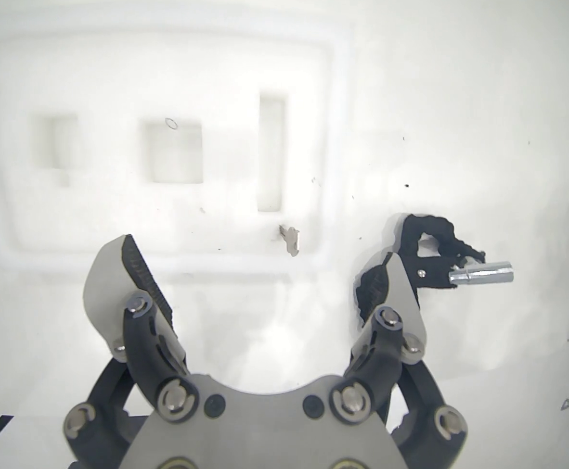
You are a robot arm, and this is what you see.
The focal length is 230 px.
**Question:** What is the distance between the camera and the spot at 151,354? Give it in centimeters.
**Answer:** ~6.7 centimeters

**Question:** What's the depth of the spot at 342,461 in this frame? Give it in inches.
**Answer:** ~1.9 inches

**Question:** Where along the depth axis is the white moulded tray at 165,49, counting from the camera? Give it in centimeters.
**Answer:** ~16.2 centimeters

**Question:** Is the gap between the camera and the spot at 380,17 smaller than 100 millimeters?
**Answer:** no

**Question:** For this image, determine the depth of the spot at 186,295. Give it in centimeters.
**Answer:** ~24.2 centimeters

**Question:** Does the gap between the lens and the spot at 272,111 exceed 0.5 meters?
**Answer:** no

